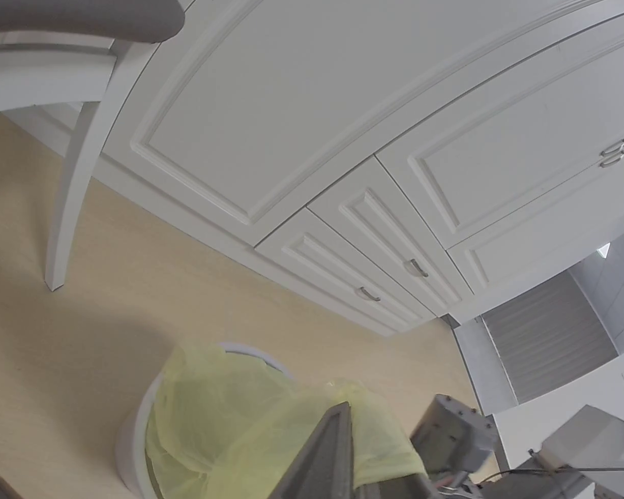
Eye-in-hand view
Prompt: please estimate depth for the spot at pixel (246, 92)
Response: 0.405 m.

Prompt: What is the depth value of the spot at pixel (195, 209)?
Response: 0.569 m.

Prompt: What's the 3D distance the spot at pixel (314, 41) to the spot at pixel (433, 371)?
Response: 1.638 m.

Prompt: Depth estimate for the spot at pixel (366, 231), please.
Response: 0.636 m.

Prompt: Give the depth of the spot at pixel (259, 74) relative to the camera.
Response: 0.384 m.

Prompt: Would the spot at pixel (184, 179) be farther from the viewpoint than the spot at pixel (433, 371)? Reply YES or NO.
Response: NO.

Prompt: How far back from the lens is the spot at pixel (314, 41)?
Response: 0.350 m.

